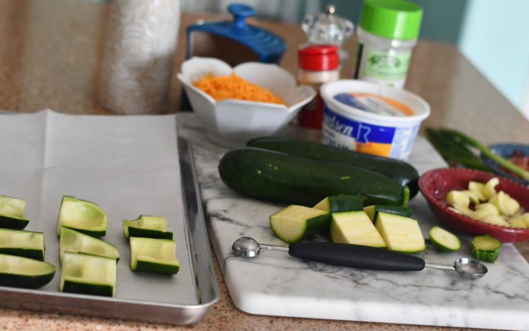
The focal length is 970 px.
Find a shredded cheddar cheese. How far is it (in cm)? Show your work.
Location: (234, 88)
Endpoints: (194, 81), (284, 102)
Span in the image = √((284 - 194)² + (102 - 81)²) = 92 px
Physical span ≈ 10.2 cm
Distance from the camera = focal length × physical span / span in the image = 970 × 10.2 / 92 = 107.5 cm
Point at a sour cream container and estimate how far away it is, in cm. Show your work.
Location: (372, 117)
Endpoints: (324, 109), (419, 126)
Span in the image = √((419 - 324)² + (126 - 109)²) = 97 px
Physical span ≈ 10.4 cm
Distance from the camera = focal length × physical span / span in the image = 970 × 10.4 / 97 = 104.0 cm
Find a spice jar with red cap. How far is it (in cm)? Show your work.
Location: (315, 77)
Endpoints: (310, 128), (322, 44)
Span in the image = √((322 - 310)² + (128 - 44)²) = 85 px
Physical span ≈ 9.7 cm
Distance from the camera = focal length × physical span / span in the image = 970 × 9.7 / 85 = 110.7 cm
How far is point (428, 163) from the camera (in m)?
1.144
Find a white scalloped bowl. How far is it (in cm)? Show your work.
Location: (243, 111)
Endpoints: (188, 94), (306, 103)
Span in the image = √((306 - 188)² + (103 - 94)²) = 118 px
Physical span ≈ 13.0 cm
Distance from the camera = focal length × physical span / span in the image = 970 × 13.0 / 118 = 106.9 cm
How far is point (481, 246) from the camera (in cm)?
93.4
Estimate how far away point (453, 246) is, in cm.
92.7
